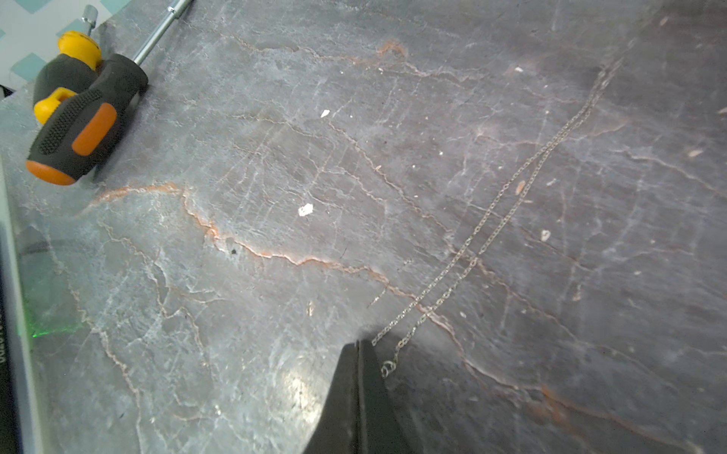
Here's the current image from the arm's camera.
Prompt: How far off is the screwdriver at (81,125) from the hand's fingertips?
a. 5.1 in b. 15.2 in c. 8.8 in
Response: c. 8.8 in

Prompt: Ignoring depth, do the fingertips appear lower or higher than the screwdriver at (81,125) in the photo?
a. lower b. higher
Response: a. lower

